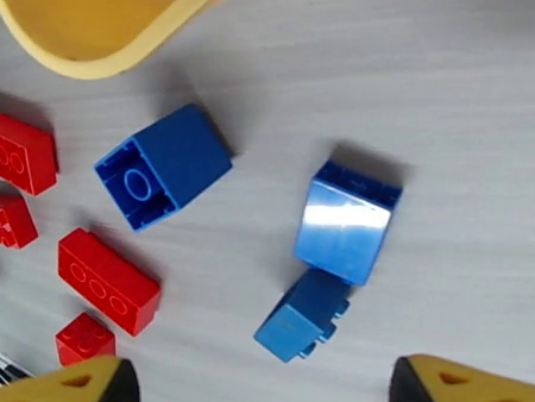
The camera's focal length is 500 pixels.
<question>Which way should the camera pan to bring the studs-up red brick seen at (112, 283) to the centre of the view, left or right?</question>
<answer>left</answer>
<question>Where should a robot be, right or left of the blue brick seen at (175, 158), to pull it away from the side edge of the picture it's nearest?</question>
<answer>right</answer>
